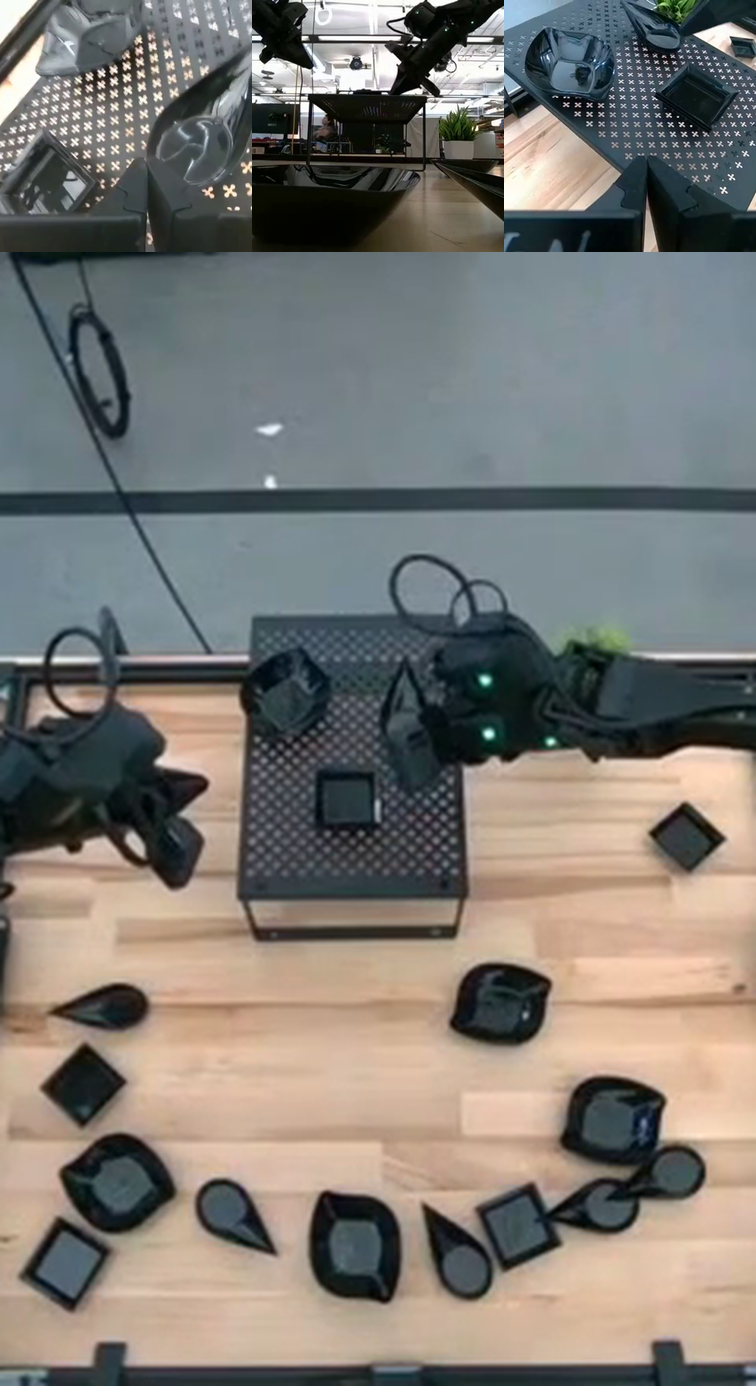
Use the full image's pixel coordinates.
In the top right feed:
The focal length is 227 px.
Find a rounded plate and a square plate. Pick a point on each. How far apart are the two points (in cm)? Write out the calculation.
Rounded plate: at (570, 62), depth ≈ 24.4 cm
Square plate: at (694, 95), depth ≈ 23.3 cm
Difference in the image plane ≈ 13.6 cm
Depth difference = 24.4 - 23.3 = 1.1 cm
Straight-line distance = √(difference in the image plane² + depth difference²) = √(13.6² + 1.1²) = 13.6 cm
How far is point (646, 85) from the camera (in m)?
0.250
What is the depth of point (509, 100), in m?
0.344
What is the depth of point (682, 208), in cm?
5.9
